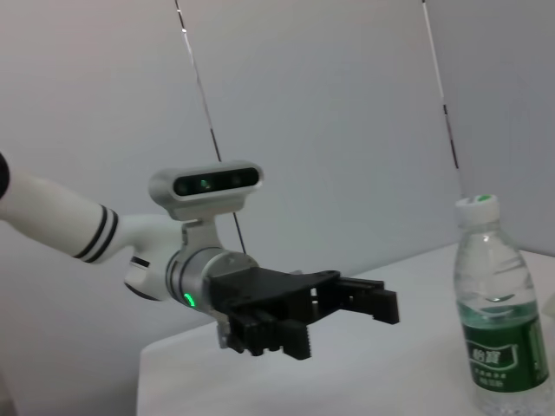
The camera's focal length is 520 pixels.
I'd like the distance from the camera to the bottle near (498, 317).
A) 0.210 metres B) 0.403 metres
B

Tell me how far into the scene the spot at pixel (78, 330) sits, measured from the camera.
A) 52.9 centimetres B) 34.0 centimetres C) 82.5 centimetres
C

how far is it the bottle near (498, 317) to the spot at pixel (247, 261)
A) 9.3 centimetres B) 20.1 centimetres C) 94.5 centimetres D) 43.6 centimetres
B

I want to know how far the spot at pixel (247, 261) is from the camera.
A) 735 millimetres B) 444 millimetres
B

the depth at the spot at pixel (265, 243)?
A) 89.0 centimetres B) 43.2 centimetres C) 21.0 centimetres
A

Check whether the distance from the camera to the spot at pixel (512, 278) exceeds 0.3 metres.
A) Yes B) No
A

